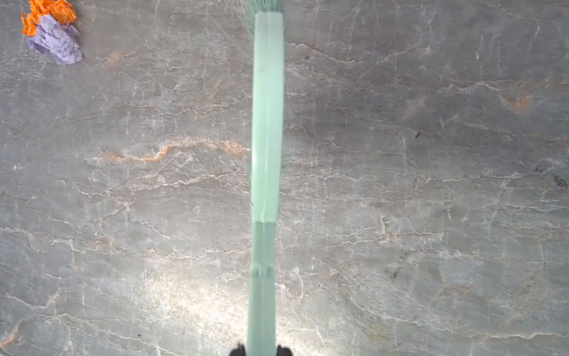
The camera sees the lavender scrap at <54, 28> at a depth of 30.5 cm.
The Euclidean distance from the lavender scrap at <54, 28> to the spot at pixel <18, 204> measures 19.1 cm.
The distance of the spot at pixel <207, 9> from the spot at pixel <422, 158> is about 24.6 cm.
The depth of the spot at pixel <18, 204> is 32.9 cm.
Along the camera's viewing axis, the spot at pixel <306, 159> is 28.6 cm out.
